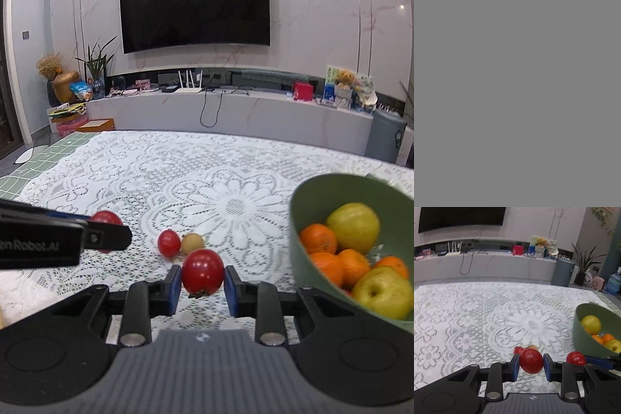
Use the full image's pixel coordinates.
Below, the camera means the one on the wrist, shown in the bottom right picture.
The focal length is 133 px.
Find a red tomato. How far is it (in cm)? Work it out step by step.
Position in the image: (531, 361)
Edges: (531, 348), (531, 374)
Size in the image = 374 - 348 = 26 px
True size ~ 3.0 cm
Depth = focal length * true size / size in the image = 133 * 3.0 / 26 = 15.3 cm
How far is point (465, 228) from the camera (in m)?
1.224
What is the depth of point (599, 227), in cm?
161.0
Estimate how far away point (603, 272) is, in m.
2.250
